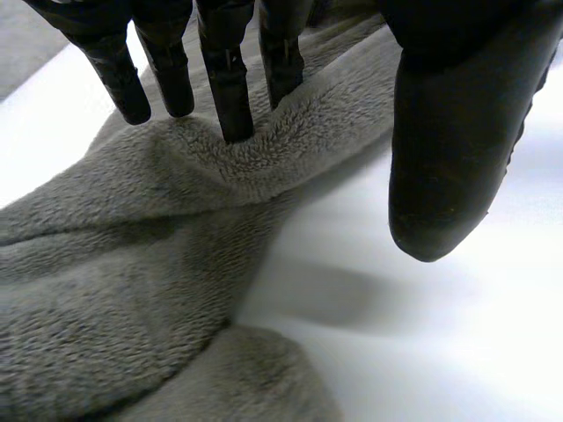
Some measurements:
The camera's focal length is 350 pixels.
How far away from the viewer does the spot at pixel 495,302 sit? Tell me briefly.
From where the picture was taken, the spot at pixel 495,302 is about 125 mm away.
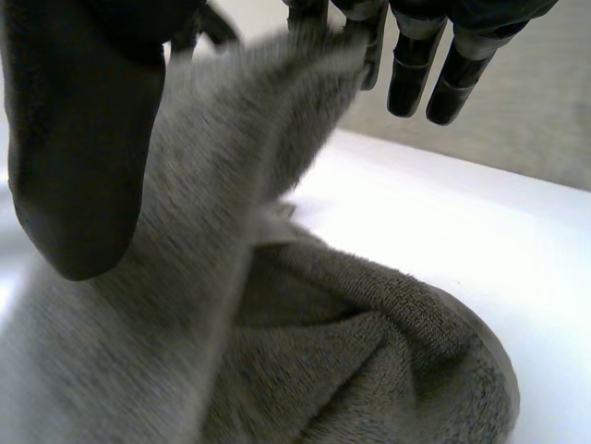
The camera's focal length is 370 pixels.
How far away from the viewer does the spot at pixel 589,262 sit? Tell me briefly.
From where the picture was taken, the spot at pixel 589,262 is about 355 mm away.
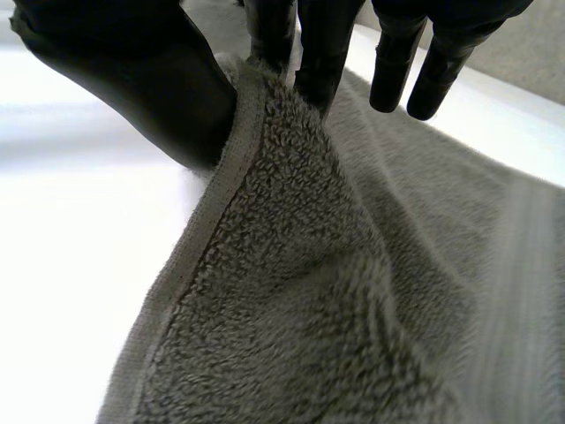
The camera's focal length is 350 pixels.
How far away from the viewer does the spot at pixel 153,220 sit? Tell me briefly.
From where the picture was taken, the spot at pixel 153,220 is about 191 mm away.
